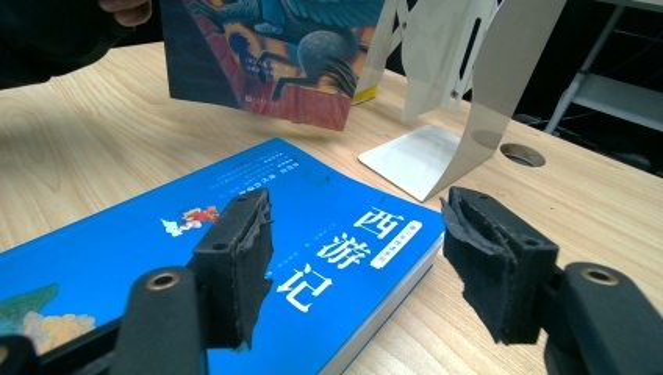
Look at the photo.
> How far away does the spot at pixel <430, 172> sit from the point where this was shot? [centimeters] Digits only.
33.1
> Between the spot at pixel <430, 172> and the spot at pixel <402, 350>, how far is it? [centimeters] Digits only.
18.4
> The spot at pixel <440, 341>: more than 45 centimeters from the lens or not? (Y/N)
N.
> So how far away from us is the spot at pixel <526, 141> in this picture? [centimeters] Digits only.
41.2
> The spot at pixel <629, 258> or the spot at pixel <402, 350>: which one is farther away from the camera?
spot at pixel <629, 258>
> camera to the spot at pixel <78, 72> longer than camera to the spot at pixel <279, 299>? (Y/N)
Y.
> How far would I have to move to get from the spot at pixel <78, 72> to the spot at pixel <526, 141> in a straight line? [centimeters] Digits only.
57.2
> What is the distance between the spot at pixel <440, 341> and the spot at pixel <629, 258>, measured point to point? [centimeters] Digits only.
18.9
